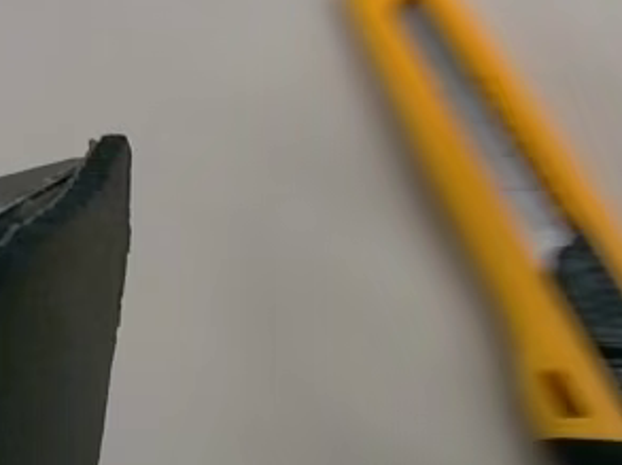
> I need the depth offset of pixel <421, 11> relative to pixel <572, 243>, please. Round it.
Pixel <421, 11> sits 4 cm further back.
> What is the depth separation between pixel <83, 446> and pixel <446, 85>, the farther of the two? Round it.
By about 11 cm.
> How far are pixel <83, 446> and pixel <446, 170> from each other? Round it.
Around 12 cm.
